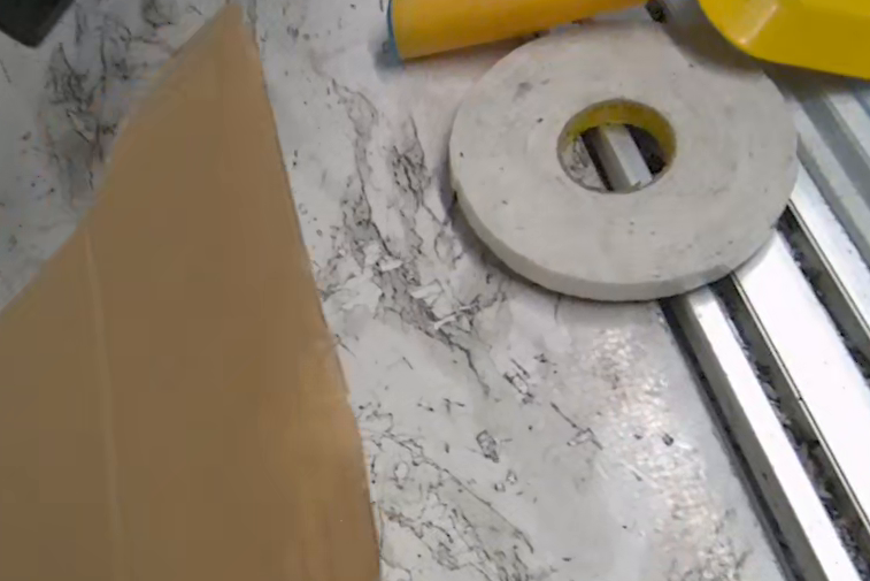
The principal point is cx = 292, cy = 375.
- With the camera at the origin and axes x right, y down, z forward, what are the coordinates of the white tape roll in centimeters?
= (11.1, -5.1, 26.4)
